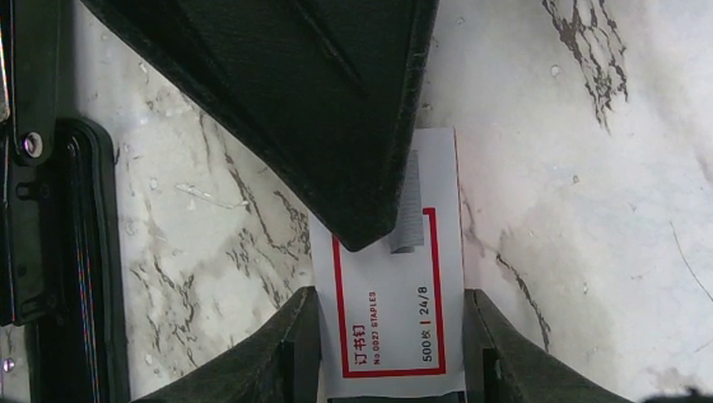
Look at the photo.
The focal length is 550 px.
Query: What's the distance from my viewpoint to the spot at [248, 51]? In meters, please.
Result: Around 0.098 m.
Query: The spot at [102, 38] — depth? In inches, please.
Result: Its depth is about 6.2 in.
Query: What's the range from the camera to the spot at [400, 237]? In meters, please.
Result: About 0.151 m.
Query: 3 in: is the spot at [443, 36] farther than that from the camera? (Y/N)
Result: Y
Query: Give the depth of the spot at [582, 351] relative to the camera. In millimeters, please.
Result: Approximately 147 mm.
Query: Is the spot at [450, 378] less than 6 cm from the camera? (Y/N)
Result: N
